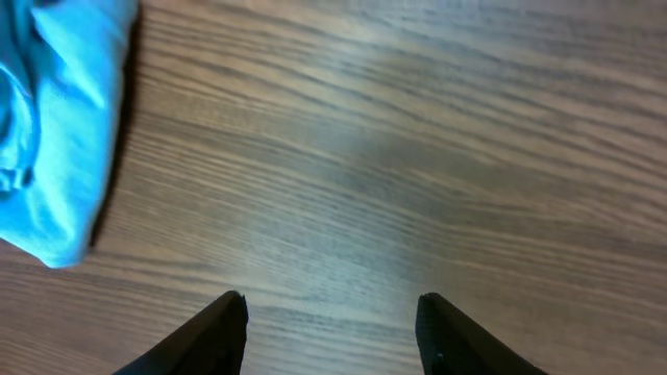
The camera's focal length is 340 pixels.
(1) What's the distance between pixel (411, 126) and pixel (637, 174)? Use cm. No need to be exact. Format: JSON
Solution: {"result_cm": 11}
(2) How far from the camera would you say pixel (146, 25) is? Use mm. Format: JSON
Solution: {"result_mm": 180}
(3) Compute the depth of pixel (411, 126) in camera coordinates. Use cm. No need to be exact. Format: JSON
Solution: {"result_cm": 17}
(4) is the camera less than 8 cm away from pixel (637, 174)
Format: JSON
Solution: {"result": false}
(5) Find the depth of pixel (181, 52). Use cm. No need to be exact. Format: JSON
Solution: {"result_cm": 18}
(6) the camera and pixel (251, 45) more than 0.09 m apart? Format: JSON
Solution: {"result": true}
